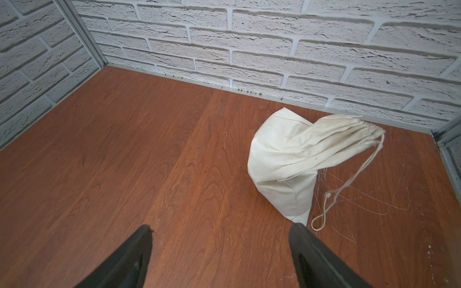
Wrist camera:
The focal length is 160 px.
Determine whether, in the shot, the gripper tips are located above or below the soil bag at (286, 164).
The gripper tips appear below the soil bag at (286, 164) in the shot.

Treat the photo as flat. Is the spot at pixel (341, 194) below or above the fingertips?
The spot at pixel (341, 194) appears above the fingertips in the photo.

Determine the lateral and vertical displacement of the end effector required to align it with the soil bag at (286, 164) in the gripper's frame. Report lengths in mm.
Shift 96 mm to the right and 50 mm down.

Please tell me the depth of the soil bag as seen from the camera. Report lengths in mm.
It's about 244 mm away.

